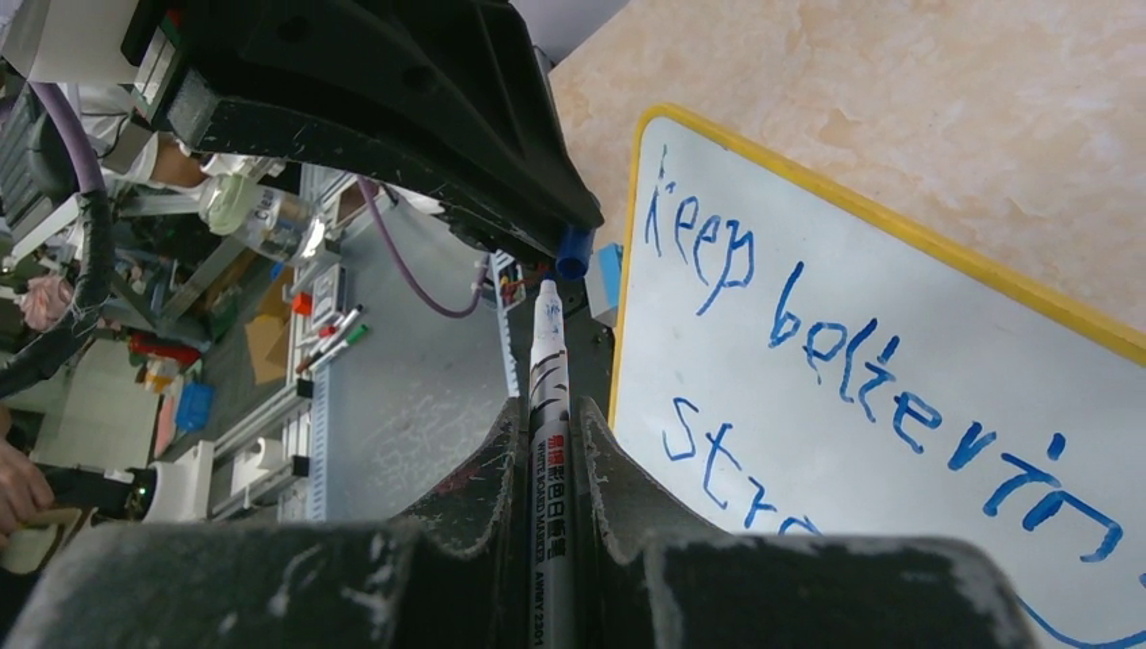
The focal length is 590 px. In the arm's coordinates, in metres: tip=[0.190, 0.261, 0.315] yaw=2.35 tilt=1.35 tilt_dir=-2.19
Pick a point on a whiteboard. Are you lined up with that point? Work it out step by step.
Whiteboard: at (869, 388)
Where the gripper would land if it went straight down: (793, 494)
Gap right in the image ≈ 0.052 m
Gap up in the image ≈ 0.030 m
Image right, in the arm's axes = (cos(yaw), sin(yaw)) = (cos(2.35), sin(2.35)) = (-0.703, 0.711)
Image up, in the arm's axes = (-sin(yaw), cos(yaw)) = (-0.711, -0.703)
Move = gap right × image right + gap up × image up = 0.052 × (-0.703, 0.711) + 0.030 × (-0.711, -0.703) = (-0.058, 0.016) m
Target = tip + move = (0.190, 0.261) + (-0.058, 0.016) = (0.132, 0.277) m
Length of the move = √((-0.058)² + 0.016²) = 0.060 m
Lined up (within 0.02 m)? 0.060 ≥ 0.02, so no
